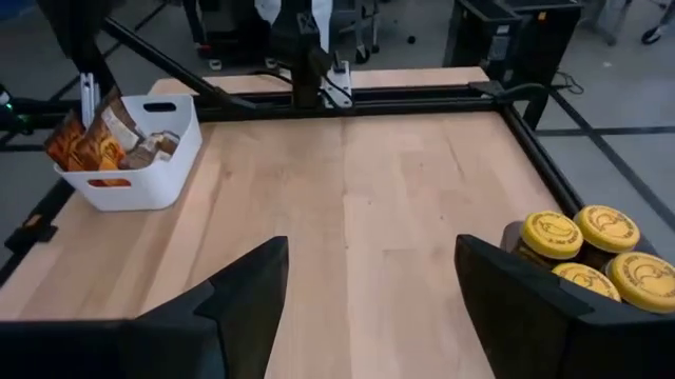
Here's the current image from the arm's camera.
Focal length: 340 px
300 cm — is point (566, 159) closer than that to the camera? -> yes
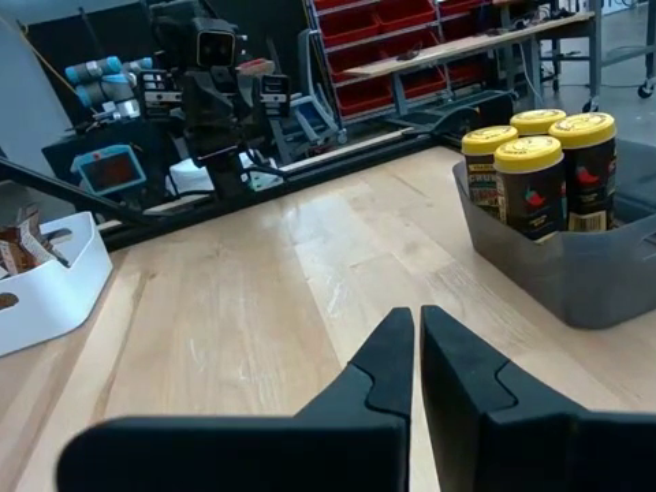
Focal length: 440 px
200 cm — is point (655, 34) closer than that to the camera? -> no
